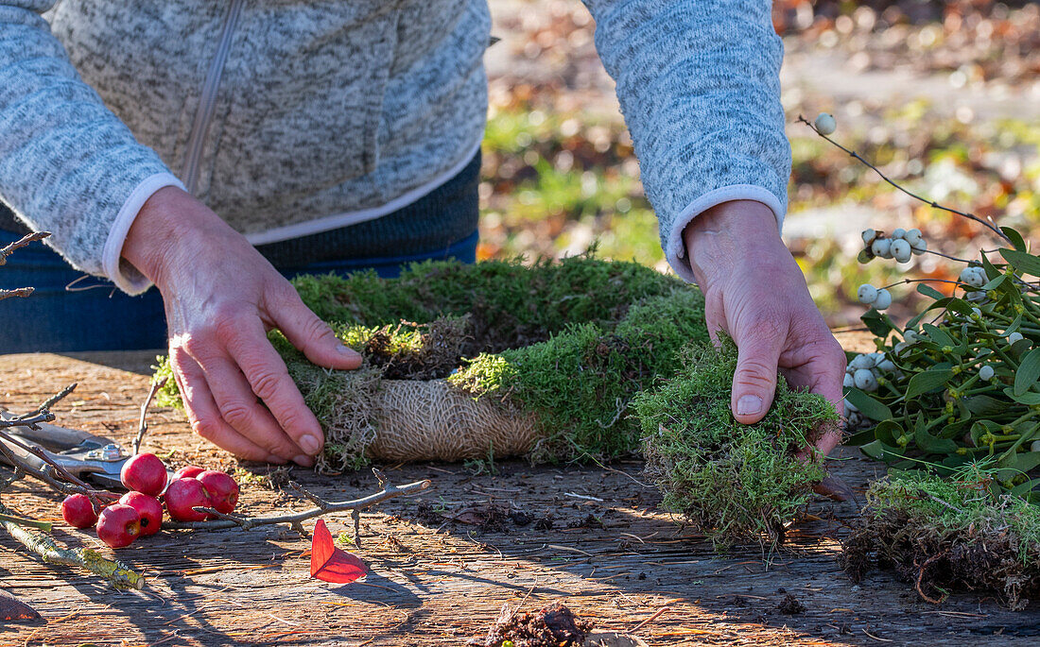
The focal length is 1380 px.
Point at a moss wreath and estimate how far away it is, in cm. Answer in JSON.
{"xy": [490, 358], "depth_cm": 82.5}
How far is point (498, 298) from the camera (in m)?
0.931
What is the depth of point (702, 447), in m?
0.695
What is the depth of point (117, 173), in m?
0.807
